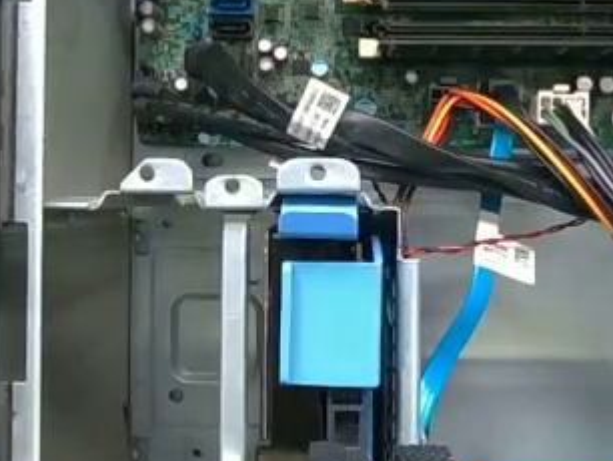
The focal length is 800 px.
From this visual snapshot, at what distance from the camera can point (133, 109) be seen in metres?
0.283

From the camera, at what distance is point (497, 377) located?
12.78 inches

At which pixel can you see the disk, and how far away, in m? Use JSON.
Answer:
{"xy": [329, 317], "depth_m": 0.168}

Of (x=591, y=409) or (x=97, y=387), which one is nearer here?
(x=97, y=387)

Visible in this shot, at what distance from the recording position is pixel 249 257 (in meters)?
0.176

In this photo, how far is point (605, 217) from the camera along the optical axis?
9.79 inches

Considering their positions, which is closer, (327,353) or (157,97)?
(327,353)

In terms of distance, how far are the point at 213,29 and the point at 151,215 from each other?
3.13 inches

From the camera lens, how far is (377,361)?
0.170 metres

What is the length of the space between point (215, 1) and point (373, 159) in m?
0.101

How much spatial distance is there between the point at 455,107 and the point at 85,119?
12.4cm

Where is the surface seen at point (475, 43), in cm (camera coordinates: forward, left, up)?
(27.0, -5.9, 6.5)

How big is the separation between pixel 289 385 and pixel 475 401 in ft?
0.569

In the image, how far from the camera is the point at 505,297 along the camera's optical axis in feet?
1.060

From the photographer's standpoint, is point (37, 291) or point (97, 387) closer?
point (37, 291)

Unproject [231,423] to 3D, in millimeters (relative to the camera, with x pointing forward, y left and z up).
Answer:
(173, 16, -41)

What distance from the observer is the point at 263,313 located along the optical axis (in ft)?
0.571

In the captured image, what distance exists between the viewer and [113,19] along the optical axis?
0.906 feet
